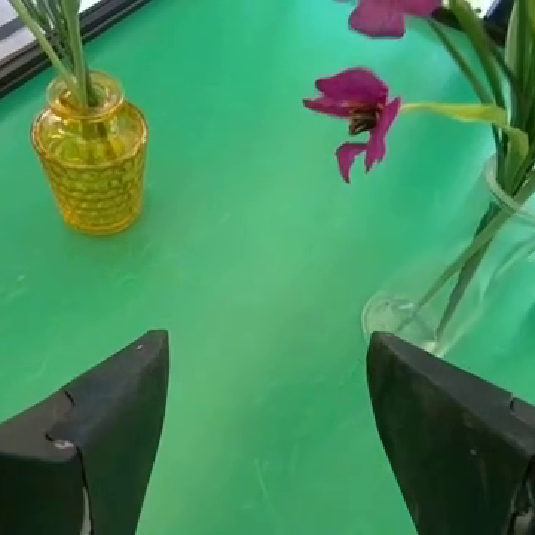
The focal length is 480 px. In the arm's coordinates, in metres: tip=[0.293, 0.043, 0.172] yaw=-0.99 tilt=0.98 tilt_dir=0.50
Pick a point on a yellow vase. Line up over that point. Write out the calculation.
Yellow vase: pixel (89, 141)
Spot straight below the gripper: (192, 505)
Offset right in the picture ≈ -0.072 m
Offset up in the picture ≈ 0.180 m
Picture right, in the arm's axes = (cos(yaw), sin(yaw)) = (cos(-0.99), sin(-0.99)) = (0.549, -0.836)
Picture up, in the arm's axes = (-sin(yaw), cos(yaw)) = (0.836, 0.549)
Move = offset right * picture right + offset up * picture up = -0.072 * (0.549, -0.836) + 0.180 * (0.836, 0.549) = (0.111, 0.159) m
New position = tip + move = (0.293, 0.043) + (0.111, 0.159) = (0.404, 0.202) m
Length of the move = sqrt(0.111^2 + 0.159^2) = 0.194 m
Lined up before the move (within 0.02 m)? 0.194 >= 0.02, so no
